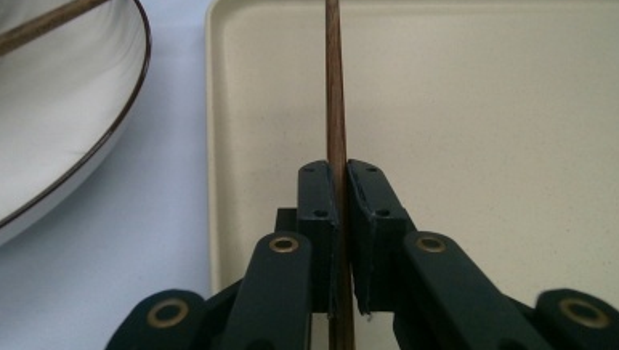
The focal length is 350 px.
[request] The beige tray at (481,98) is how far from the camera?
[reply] 17.7 cm
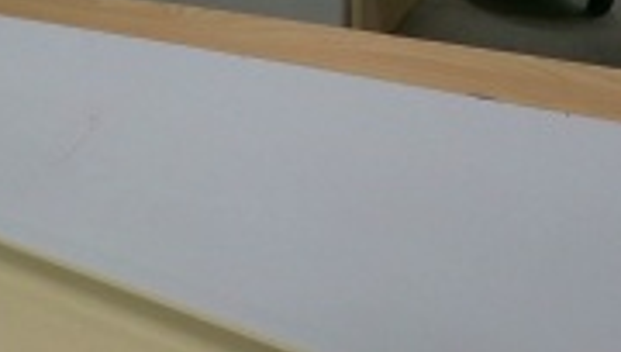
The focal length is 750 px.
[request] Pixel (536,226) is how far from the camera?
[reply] 34.0 cm
